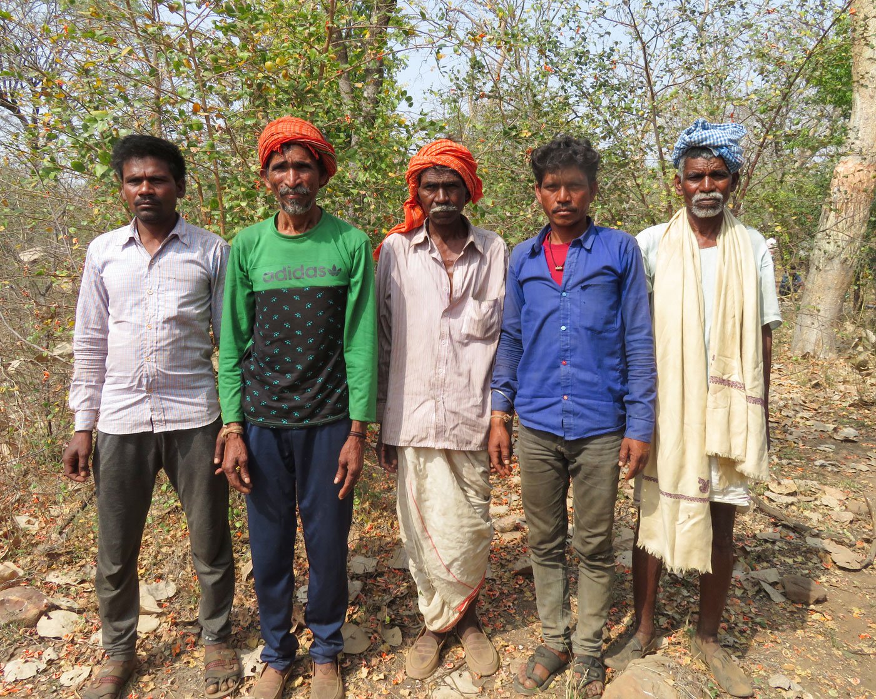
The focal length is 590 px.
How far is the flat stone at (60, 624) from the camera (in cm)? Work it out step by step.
Edges: (36, 623), (78, 623)
Actual size ≈ 21.1 cm
Size in the image = 78 - 36 = 42 px
Depth = focal length × actual size / size in the image = 590 × 21.1 / 42 = 296.4 cm
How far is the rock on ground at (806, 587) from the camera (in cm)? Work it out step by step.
Edges: (782, 585), (826, 592)
Actual size ≈ 24.2 cm
Size in the image = √((826 - 782)² + (592 - 585)²) = 45 px
Depth = focal length × actual size / size in the image = 590 × 24.2 / 45 = 317.3 cm
